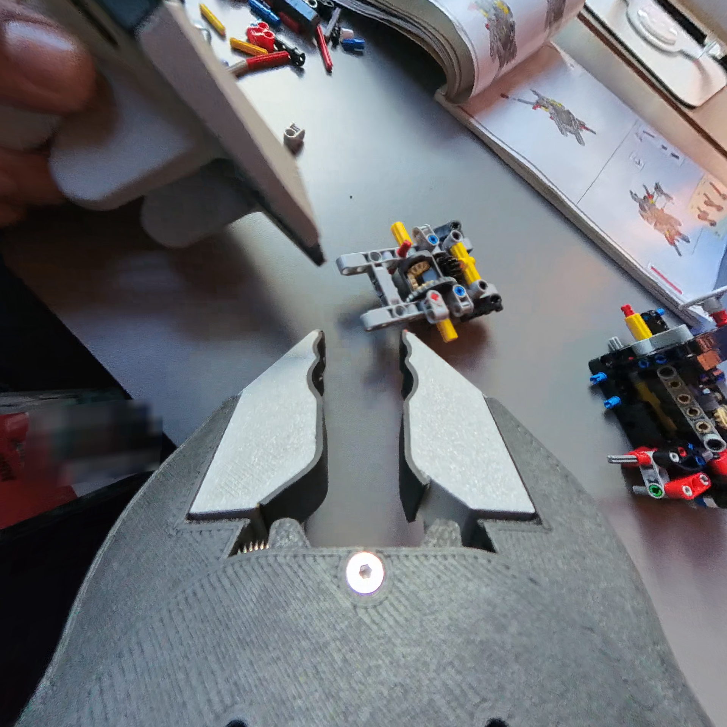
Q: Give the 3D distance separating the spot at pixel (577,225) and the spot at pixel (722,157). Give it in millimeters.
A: Approximately 287 mm.
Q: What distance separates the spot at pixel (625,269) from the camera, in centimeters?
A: Around 23.6 cm.
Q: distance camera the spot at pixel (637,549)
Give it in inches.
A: About 6.5 in from the camera.
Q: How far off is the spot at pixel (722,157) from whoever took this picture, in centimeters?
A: About 34.1 cm.
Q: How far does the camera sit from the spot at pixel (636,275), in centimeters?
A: 23.4 cm.
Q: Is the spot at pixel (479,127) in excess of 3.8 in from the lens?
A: Yes.
